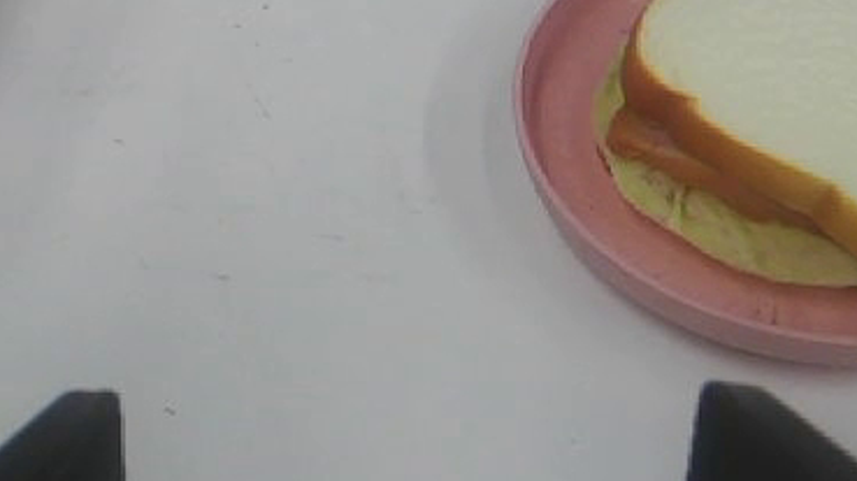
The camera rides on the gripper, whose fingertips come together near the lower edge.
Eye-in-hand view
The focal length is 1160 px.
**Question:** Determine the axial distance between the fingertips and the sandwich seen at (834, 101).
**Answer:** Roughly 27.0 cm.

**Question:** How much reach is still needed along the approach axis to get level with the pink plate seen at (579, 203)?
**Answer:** Roughly 28.8 cm.

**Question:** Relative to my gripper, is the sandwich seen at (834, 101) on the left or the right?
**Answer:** Right.

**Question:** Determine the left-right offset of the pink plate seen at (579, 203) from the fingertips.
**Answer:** Right: 6.9 cm.

